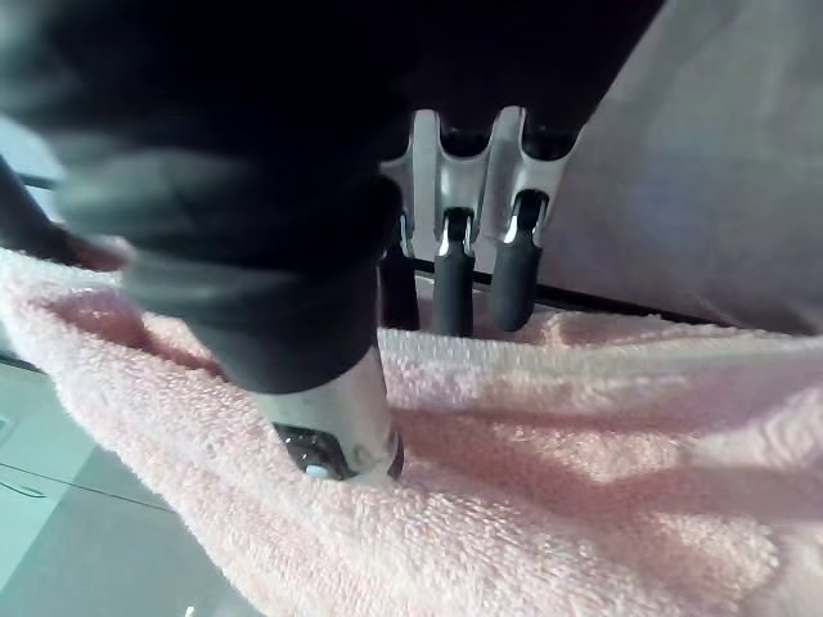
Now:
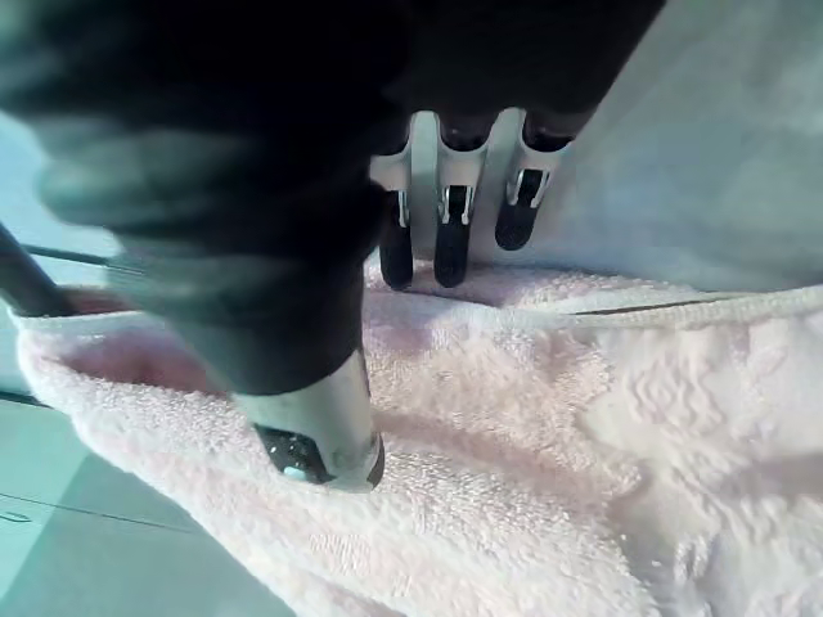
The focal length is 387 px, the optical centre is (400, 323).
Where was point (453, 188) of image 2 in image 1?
moved
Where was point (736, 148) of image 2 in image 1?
out of view
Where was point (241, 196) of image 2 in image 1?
on the gripper
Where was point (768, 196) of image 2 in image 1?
out of view
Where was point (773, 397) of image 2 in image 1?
out of view
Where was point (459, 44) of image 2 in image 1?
on the gripper
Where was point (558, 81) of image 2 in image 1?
on the gripper
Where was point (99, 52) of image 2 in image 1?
on the gripper
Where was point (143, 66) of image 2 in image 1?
on the gripper
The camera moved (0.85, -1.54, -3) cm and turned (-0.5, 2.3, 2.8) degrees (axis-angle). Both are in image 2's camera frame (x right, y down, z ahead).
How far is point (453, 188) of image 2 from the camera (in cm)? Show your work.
In image 1: it moved, so can't triangulate
Depth by eye: about 12.8 cm
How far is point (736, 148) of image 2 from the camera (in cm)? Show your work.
In image 1: out of view, so can't triangulate
Depth by eye: about 11.7 cm
